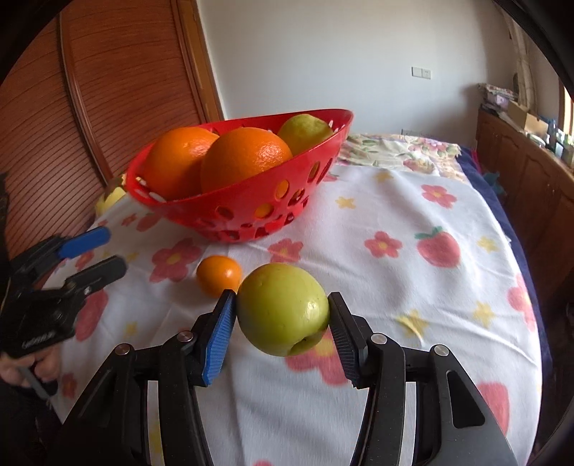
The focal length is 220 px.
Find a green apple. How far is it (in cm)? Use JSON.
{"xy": [284, 308], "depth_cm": 9.4}
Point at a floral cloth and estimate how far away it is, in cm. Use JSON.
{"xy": [412, 222], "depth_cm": 20.5}
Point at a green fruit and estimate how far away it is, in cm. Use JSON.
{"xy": [304, 129], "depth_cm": 18.3}
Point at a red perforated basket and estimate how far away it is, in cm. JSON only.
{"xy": [250, 200], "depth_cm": 14.2}
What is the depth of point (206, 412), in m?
0.106
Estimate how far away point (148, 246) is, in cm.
25.0
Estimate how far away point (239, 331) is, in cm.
15.2
